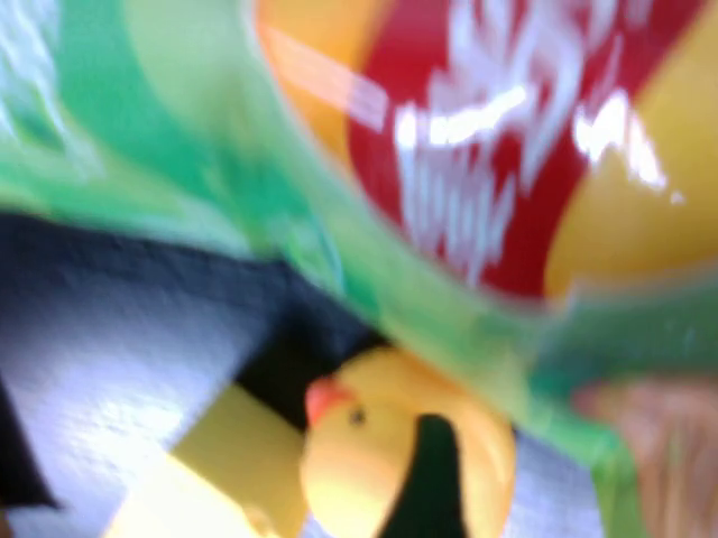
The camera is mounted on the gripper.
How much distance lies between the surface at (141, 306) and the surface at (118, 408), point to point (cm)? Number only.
3.2
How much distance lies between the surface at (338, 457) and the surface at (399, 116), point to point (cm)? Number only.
8.0
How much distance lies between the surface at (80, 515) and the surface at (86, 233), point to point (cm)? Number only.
9.1
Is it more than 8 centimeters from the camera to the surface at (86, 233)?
yes
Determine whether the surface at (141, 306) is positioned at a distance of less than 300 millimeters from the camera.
yes
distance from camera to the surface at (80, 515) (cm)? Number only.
21.0
